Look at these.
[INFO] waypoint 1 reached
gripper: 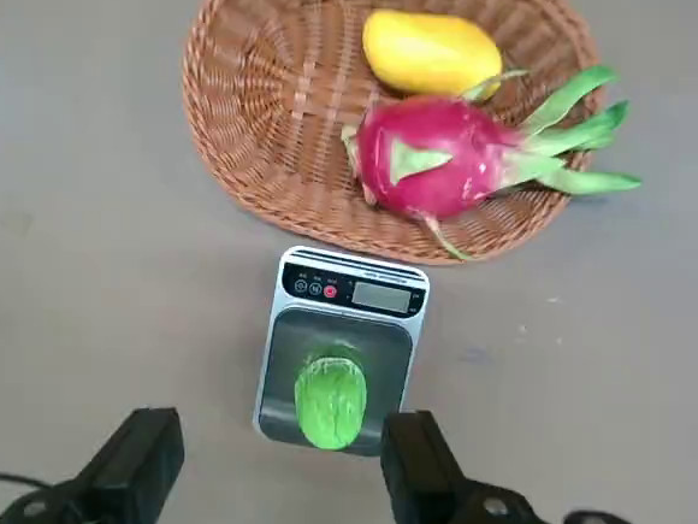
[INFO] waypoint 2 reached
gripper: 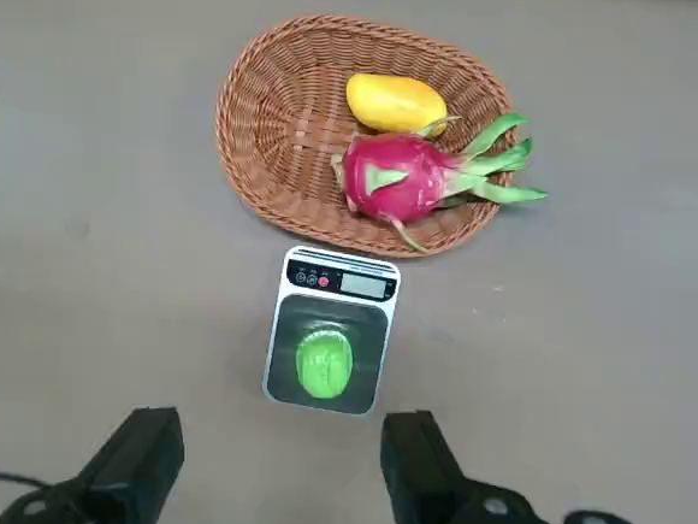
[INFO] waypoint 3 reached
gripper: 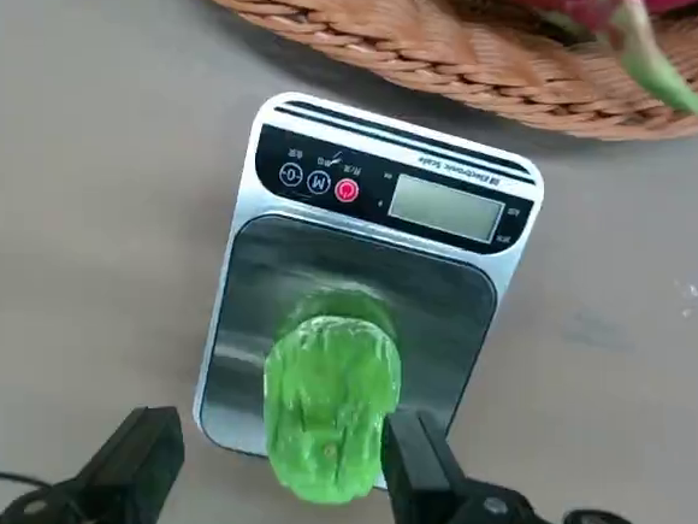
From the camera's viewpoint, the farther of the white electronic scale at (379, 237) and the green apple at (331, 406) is the white electronic scale.
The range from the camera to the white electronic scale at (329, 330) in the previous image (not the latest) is 59 cm.
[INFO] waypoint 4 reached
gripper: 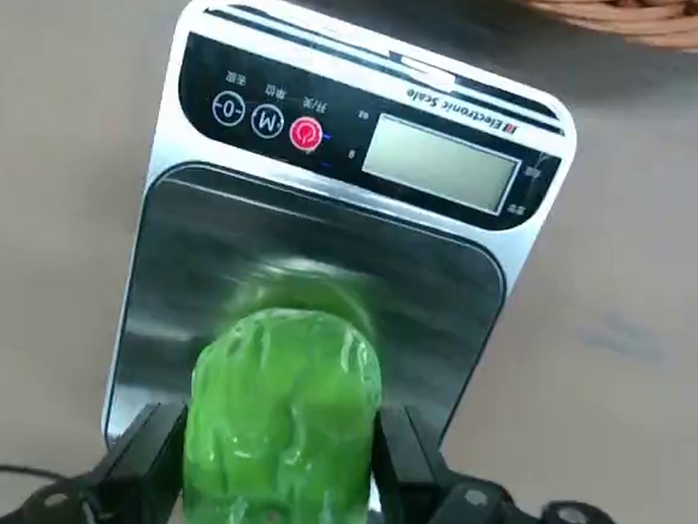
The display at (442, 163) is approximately 2 cm in width.
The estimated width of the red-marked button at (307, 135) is 1 cm.
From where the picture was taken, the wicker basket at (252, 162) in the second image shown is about 57 cm away.
